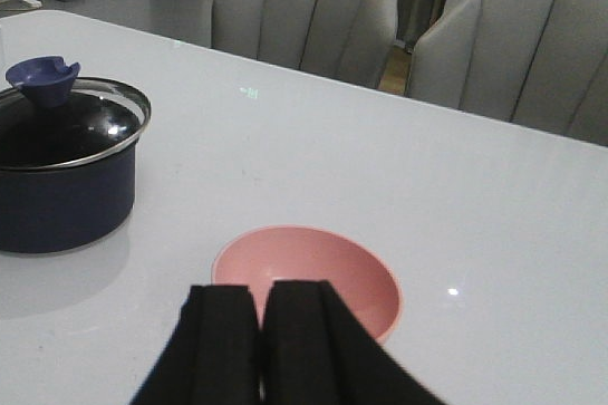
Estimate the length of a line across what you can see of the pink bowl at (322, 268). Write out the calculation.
Real size ~ 13.6 cm
Edge pixels: (214, 263), (401, 293)
Size in the image = sqrt((401 - 214)**2 + (293 - 263)**2) = 189 px
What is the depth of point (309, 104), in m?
0.848
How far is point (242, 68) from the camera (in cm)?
96.2
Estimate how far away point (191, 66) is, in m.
0.946
